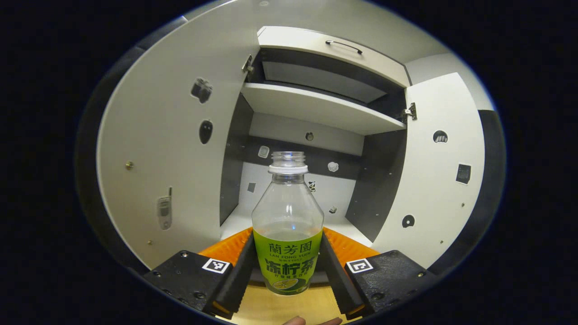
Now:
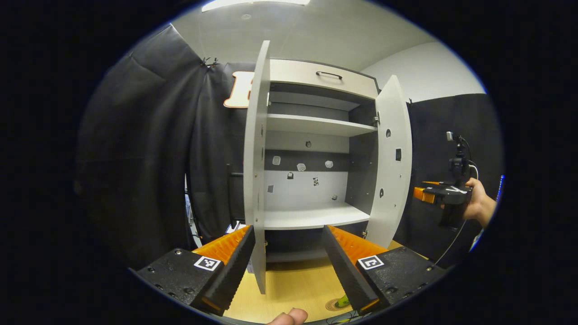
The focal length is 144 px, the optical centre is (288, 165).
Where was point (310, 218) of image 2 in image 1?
hidden
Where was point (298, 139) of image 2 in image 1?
[297, 128]
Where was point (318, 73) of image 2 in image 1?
[328, 42]
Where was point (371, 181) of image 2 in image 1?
[386, 198]
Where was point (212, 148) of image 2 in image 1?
hidden
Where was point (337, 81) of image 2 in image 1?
[354, 55]
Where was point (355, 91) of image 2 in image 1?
[379, 70]
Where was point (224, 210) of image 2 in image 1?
hidden
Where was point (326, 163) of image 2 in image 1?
[329, 165]
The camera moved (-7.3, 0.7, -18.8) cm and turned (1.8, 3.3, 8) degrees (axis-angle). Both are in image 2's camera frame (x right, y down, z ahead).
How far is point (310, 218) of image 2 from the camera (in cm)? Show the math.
In image 1: hidden, so can't triangulate
Estimated depth: about 56.5 cm
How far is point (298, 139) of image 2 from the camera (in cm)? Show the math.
In image 1: (297, 128)
Lens distortion: too large to triangulate
Estimated depth: about 74.7 cm
